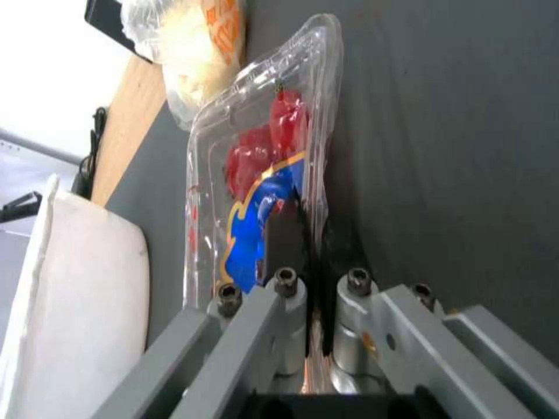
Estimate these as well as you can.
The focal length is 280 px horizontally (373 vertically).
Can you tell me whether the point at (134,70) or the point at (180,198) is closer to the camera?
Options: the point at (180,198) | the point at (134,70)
the point at (180,198)
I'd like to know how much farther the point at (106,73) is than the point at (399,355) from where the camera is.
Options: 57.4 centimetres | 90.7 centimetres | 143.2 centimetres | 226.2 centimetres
57.4 centimetres
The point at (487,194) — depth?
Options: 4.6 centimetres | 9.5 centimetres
9.5 centimetres
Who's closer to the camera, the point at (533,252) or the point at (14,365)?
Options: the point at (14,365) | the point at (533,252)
the point at (533,252)
